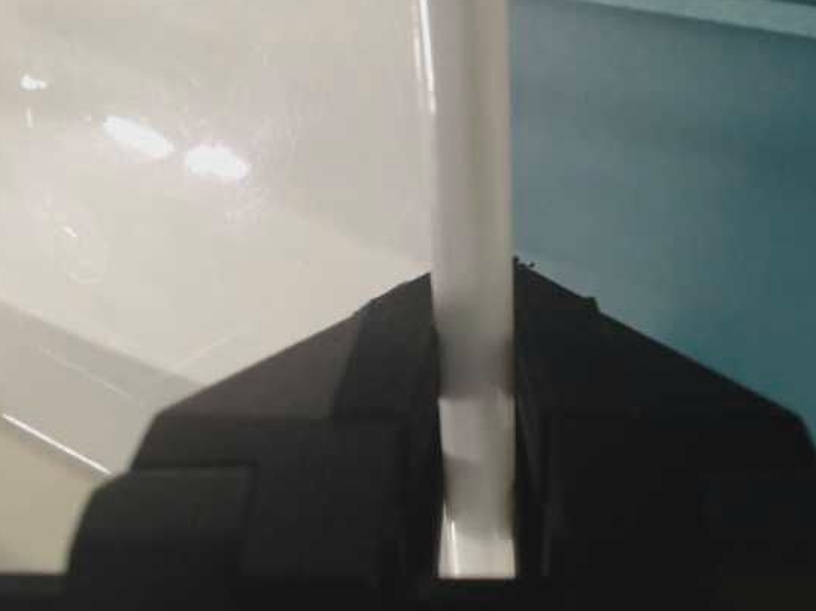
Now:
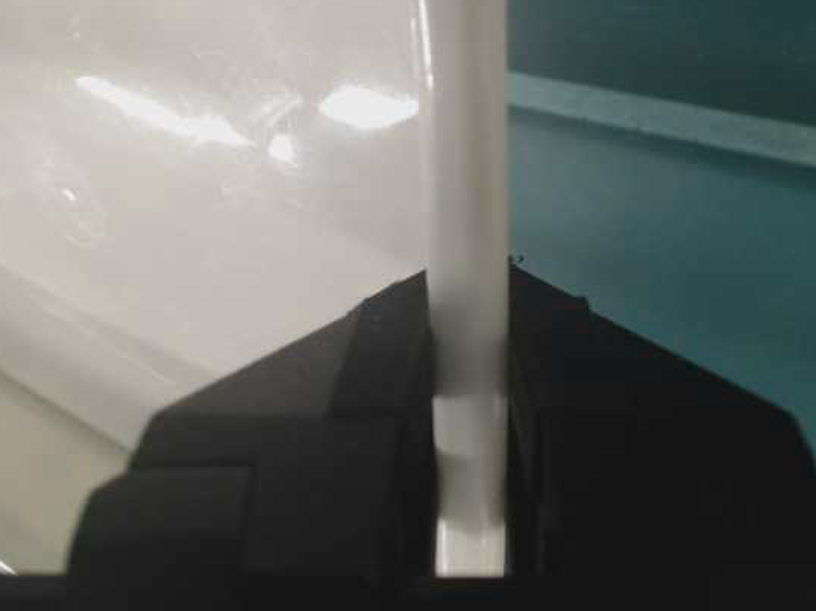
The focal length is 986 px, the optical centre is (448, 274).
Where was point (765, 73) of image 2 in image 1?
out of view
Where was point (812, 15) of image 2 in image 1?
out of view
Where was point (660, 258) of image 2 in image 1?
out of view
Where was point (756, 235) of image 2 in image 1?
out of view
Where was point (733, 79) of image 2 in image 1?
out of view
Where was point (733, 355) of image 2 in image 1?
out of view
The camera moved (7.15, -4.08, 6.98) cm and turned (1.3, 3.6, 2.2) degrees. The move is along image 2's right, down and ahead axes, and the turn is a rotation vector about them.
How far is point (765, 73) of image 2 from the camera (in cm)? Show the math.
Same point in image 1: out of view, so can't triangulate
Depth ≈ 27.3 cm
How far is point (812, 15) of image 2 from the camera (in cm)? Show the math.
Same point in image 1: out of view, so can't triangulate
Depth ≈ 25.8 cm
